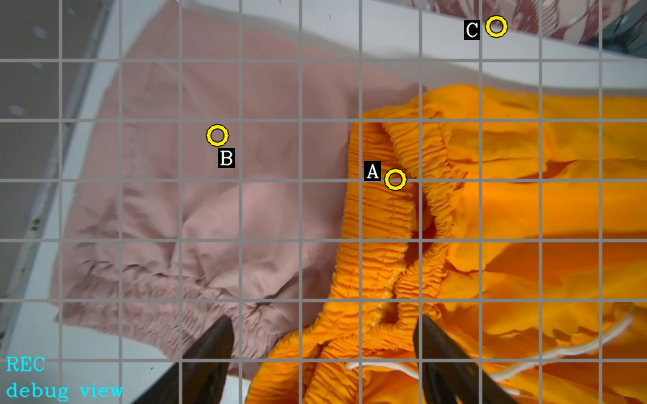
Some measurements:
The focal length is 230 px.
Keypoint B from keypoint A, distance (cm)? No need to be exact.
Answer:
13 cm
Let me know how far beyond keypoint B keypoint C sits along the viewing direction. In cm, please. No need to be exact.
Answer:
8 cm
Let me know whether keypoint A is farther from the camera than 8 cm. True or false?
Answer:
True
